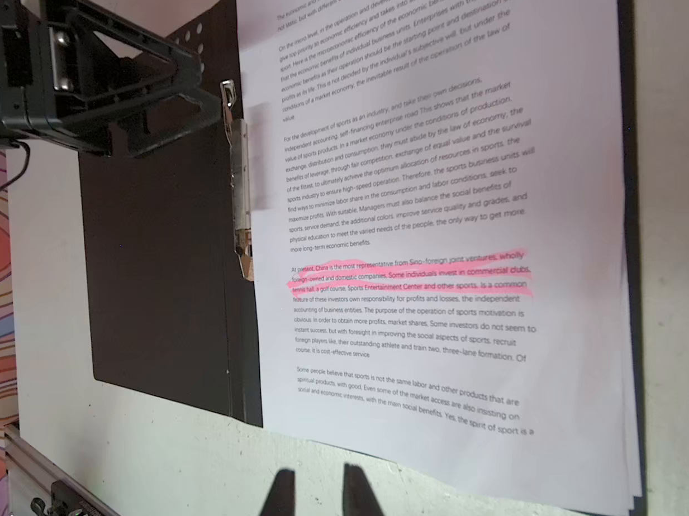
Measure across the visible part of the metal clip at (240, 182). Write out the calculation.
True size ≈ 14.6 cm
Endpoints: (231, 80), (249, 280)
Size in pixels = √((249 - 231)² + (280 - 80)²) = 201 px
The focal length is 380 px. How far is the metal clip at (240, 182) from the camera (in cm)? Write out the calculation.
Distance from the camera = focal length × true size / size in pixels = 380 × 14.6 / 201 = 27.6 cm
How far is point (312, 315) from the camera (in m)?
0.26
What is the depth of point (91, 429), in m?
0.46
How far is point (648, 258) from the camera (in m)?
0.16
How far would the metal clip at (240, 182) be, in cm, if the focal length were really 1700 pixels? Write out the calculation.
Distance from the camera = focal length × true size / size in pixels = 1700 × 14.6 / 201 = 123.5 cm
